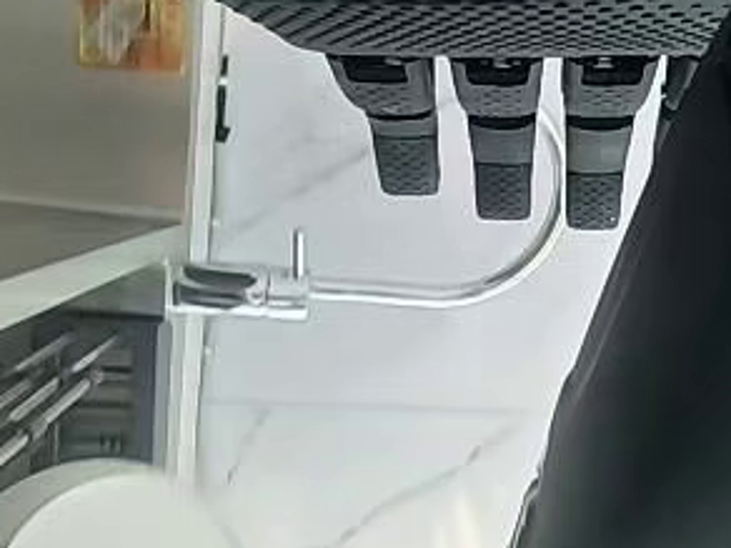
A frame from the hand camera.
Point (158, 98) has a depth from the camera of 607 millimetres.
The 3D distance between point (158, 98) and point (181, 98) comes to 15 millimetres.
Relative to the camera, point (299, 349) sits at a depth of 736 millimetres.
Point (434, 471) lies at roughly 758 millimetres from the camera.
The segment joining point (406, 83) and point (584, 534) has a length of 99 millimetres.
